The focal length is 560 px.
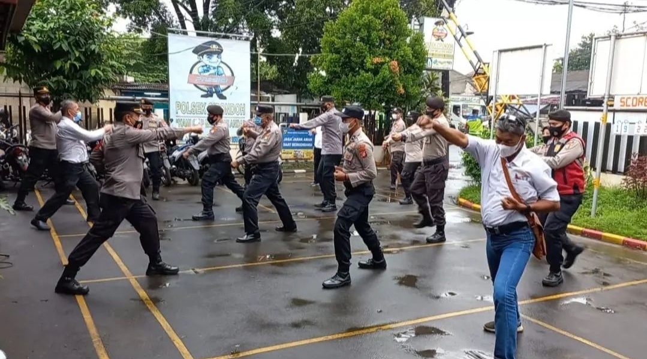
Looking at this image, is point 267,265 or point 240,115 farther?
point 240,115

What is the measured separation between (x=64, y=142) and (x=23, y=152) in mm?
3972

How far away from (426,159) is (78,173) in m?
4.92

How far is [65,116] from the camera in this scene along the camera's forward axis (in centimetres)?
747

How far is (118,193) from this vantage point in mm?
5388

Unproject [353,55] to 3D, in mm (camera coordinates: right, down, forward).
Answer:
(891, -3681, 16673)

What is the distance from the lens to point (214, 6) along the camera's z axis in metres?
26.7

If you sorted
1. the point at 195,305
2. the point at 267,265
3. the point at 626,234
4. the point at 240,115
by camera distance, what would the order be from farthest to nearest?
the point at 240,115 → the point at 626,234 → the point at 267,265 → the point at 195,305

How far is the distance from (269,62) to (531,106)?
45.6 feet

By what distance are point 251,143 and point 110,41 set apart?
4.13m

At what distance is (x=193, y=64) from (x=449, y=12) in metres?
12.7

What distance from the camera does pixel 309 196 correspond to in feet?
39.1

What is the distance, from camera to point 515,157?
13.1 feet

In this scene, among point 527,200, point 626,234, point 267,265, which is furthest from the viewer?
point 626,234

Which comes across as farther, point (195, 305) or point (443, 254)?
point (443, 254)

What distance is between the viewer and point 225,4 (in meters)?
23.1

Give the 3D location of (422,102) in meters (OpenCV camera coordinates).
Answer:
(3.17, -2.45, 17.95)

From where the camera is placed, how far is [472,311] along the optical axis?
5202mm

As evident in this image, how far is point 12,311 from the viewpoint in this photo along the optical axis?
16.0 feet

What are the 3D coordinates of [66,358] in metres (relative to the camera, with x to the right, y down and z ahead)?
(-1.84, 1.28, 4.01)

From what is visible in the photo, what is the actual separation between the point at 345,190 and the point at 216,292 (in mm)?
1736

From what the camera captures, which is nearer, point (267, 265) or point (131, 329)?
point (131, 329)

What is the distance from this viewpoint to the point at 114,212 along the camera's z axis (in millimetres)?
5403
